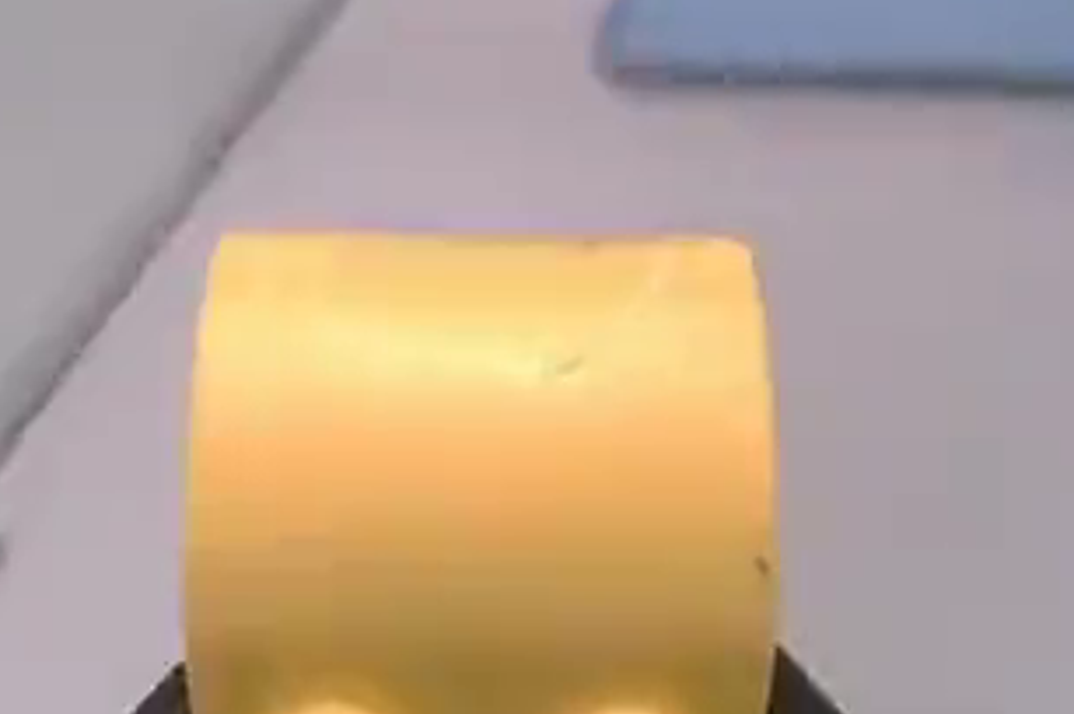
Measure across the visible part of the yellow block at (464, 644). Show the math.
Real size ≈ 3.1 cm
Edges: (187, 644), (771, 644)
Size in pixels = 771 - 187 = 584 px
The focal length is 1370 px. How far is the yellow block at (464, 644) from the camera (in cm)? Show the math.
Depth = focal length * real size / size in pixels = 1370 * 3.1 / 584 = 7.3 cm
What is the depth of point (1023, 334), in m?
0.499
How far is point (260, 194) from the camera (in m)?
0.665
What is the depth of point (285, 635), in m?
0.072
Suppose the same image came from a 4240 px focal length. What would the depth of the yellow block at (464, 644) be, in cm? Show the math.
Depth = focal length * real size / size in pixels = 4240 * 3.1 / 584 = 22.5 cm
